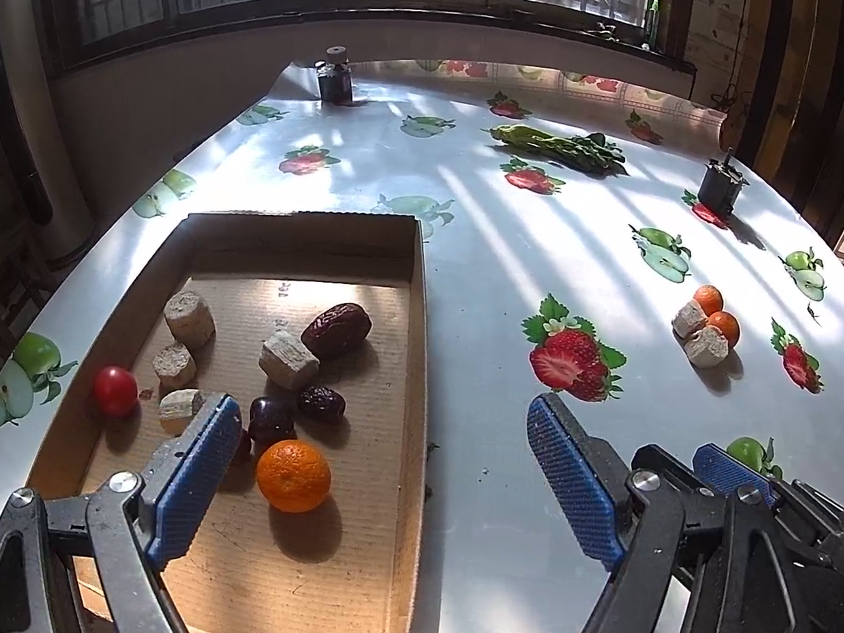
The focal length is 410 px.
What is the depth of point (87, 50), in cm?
128.4
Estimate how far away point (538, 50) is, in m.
1.095
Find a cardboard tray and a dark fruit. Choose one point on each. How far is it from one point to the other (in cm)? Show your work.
Cardboard tray: pixel (307, 599), depth ≈ 14.5 cm
Dark fruit: pixel (326, 406), depth ≈ 21.0 cm
Difference in the image plane ≈ 8.2 cm
Depth difference = 21.0 - 14.5 = 6.5 cm
Distance = sqrt(difference in the image plane^2 + depth difference^2) = sqrt(8.2^2 + 6.5^2) = 10.5 cm
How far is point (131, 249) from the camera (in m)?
0.329
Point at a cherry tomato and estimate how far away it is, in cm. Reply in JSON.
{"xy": [114, 386], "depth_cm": 20.2}
